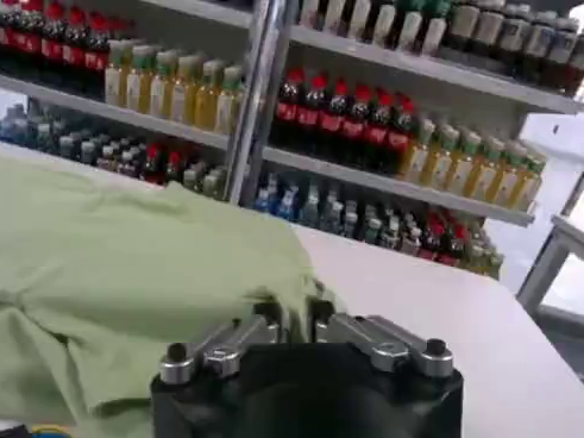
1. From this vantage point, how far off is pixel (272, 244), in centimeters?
47.5 centimeters
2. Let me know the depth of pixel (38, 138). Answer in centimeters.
127.7 centimeters
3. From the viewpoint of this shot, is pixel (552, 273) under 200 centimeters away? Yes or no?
yes
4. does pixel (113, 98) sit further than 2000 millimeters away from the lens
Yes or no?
no
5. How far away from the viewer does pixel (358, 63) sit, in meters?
1.379 meters
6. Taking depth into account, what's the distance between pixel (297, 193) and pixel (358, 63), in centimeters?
49.5 centimeters
